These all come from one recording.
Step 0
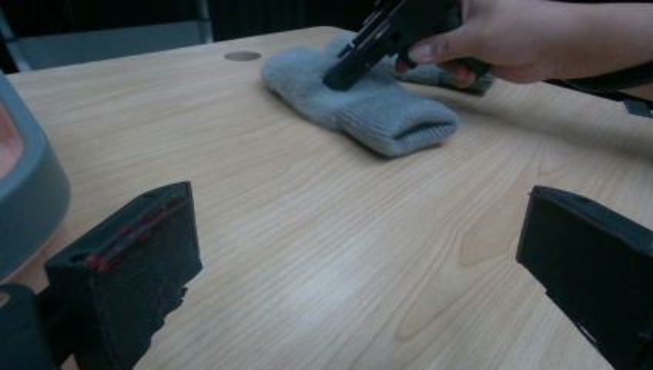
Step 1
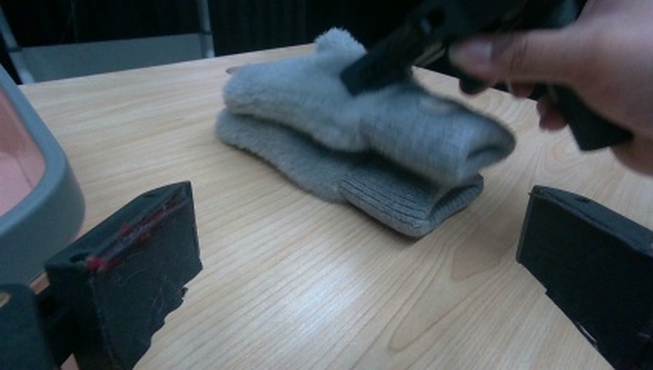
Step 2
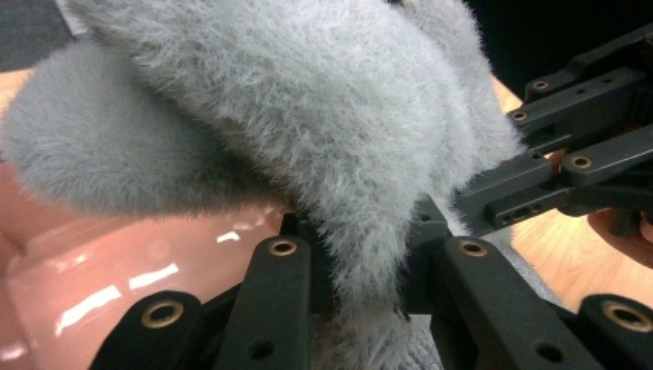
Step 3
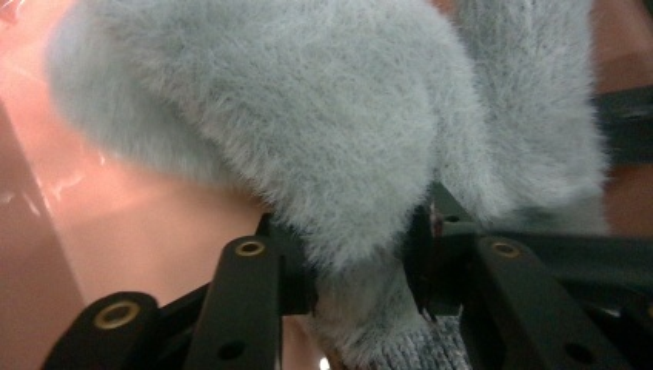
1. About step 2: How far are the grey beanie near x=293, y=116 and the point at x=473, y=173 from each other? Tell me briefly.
Roughly 6.9 cm.
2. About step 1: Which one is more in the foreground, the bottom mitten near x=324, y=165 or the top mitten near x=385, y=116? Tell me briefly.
the top mitten
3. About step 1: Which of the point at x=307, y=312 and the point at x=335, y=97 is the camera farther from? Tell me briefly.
The point at x=335, y=97 is the more distant one.
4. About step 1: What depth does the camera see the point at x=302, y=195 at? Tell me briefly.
Depth: 23.8 cm.
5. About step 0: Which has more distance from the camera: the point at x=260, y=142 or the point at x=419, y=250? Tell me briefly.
That would be the point at x=260, y=142.
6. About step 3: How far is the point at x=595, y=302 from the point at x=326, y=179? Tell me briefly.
Estimated: 6.1 cm.
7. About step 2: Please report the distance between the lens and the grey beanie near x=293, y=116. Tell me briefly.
Depth: 7.7 cm.
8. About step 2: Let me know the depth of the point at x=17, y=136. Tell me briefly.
It's about 7.9 cm away.
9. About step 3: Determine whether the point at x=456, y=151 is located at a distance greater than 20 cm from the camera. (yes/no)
No.
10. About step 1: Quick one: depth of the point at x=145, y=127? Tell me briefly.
31.0 cm from the camera.
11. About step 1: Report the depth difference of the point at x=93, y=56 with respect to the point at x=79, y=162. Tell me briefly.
The point at x=93, y=56 sits 86.6 cm further back.
